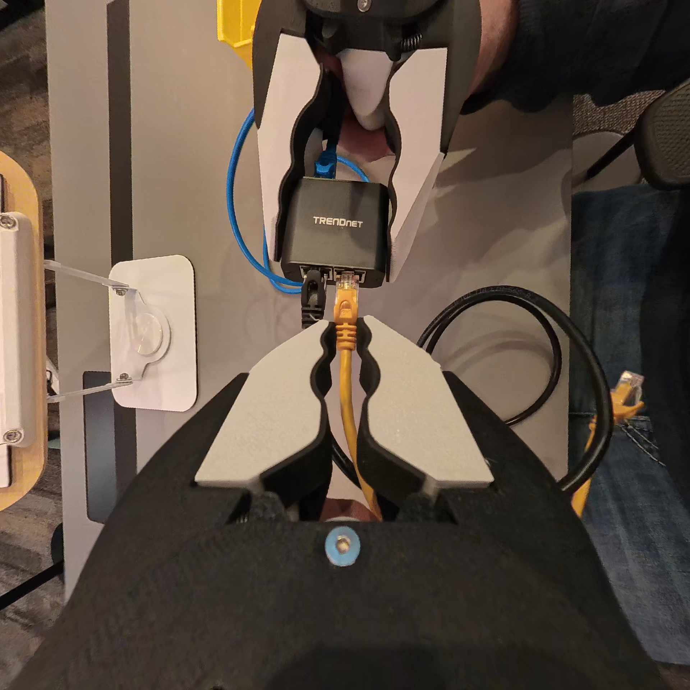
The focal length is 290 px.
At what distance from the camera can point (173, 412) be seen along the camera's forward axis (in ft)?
1.421

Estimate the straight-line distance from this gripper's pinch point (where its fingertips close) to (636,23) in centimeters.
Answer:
26.2

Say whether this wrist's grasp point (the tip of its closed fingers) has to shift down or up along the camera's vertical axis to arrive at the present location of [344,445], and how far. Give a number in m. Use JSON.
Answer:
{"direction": "down", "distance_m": 0.132}

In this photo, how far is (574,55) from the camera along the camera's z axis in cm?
19.2

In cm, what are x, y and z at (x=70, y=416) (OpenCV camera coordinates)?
(-47.6, 12.4, 50.3)

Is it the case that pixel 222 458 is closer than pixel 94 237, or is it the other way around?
pixel 222 458

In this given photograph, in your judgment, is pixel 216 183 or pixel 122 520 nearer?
pixel 122 520

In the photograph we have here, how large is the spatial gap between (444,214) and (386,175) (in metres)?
0.082

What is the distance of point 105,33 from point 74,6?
0.093m

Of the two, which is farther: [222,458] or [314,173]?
[314,173]

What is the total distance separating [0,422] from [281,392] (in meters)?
0.340

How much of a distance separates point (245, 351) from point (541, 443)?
1.174 feet

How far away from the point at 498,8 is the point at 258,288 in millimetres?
320

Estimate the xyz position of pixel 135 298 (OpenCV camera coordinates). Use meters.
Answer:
(-0.317, -0.070, 0.438)

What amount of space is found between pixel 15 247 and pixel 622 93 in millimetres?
516

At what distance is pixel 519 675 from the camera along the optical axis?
37mm

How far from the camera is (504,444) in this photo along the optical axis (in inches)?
2.77

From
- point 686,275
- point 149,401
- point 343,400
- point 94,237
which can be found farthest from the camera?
point 94,237

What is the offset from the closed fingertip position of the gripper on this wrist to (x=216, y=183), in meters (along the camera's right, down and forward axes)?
(-0.177, -0.212, 0.255)

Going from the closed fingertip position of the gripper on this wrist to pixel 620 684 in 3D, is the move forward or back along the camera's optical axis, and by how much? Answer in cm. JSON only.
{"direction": "back", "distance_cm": 10.6}

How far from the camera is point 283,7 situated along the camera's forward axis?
0.436 ft

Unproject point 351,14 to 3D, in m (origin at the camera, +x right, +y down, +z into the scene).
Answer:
(0.003, -0.145, 0.127)

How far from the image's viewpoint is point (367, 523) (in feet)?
0.170

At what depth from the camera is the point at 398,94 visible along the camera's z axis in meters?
0.133

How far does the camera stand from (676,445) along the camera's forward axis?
0.797ft

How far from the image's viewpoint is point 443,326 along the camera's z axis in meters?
0.240

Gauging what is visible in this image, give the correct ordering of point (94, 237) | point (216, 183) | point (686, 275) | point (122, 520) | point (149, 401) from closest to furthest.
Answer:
point (122, 520)
point (686, 275)
point (216, 183)
point (149, 401)
point (94, 237)
